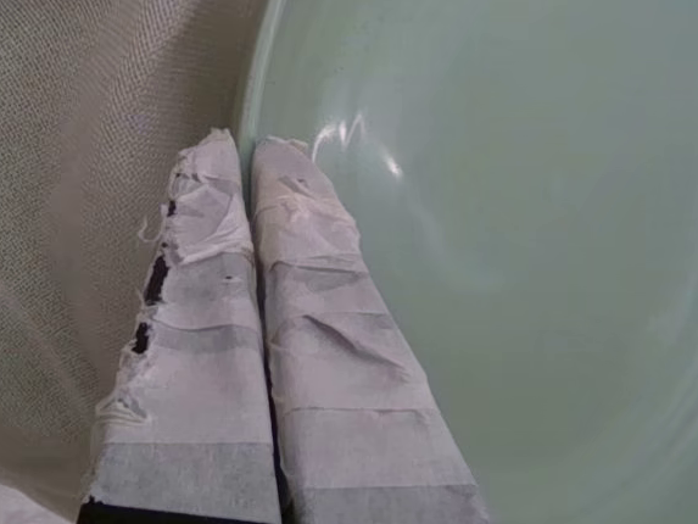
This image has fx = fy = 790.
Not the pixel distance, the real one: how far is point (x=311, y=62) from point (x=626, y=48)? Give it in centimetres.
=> 8.3 centimetres.
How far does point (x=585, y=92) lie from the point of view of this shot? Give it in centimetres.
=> 18.8 centimetres.
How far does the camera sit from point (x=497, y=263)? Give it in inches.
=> 7.4 inches.
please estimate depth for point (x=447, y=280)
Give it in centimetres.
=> 18.1 centimetres.
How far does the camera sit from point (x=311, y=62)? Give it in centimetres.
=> 14.7 centimetres.
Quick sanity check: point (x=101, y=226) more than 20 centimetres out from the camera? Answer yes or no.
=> No.
